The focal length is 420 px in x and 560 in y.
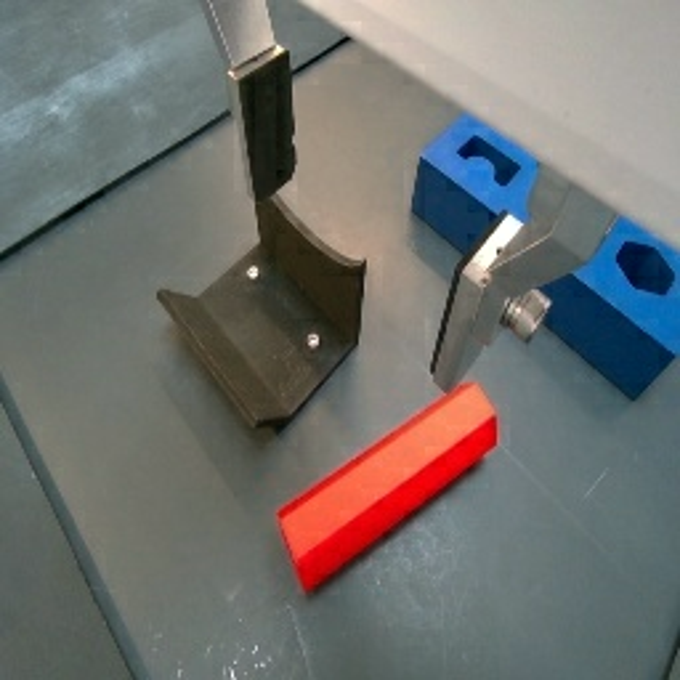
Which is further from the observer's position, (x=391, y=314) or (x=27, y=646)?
(x=391, y=314)

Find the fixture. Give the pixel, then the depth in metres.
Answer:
(266, 333), 0.338 metres

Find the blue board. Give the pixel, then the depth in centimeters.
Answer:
[604, 328], 31.4 centimeters

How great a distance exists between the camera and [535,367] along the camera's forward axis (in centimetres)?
33.6

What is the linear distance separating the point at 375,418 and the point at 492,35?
25.9cm

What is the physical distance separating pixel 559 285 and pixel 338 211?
0.204 m

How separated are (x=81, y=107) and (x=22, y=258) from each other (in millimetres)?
123

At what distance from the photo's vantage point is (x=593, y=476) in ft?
0.972

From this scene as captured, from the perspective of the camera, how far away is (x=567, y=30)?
0.060m

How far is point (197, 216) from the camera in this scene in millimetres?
405

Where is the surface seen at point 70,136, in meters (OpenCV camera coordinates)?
(-0.253, -0.147, 0.397)

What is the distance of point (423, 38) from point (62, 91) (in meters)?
0.441

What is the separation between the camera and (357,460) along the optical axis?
266 mm

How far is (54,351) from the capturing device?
0.334m

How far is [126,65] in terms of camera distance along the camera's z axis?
0.419 m

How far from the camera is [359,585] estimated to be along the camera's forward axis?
0.863 feet

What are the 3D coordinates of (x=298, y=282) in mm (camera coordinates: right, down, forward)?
(-29, -37, 356)

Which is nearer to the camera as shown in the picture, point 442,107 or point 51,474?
point 51,474

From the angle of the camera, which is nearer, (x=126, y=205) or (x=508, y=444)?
(x=508, y=444)
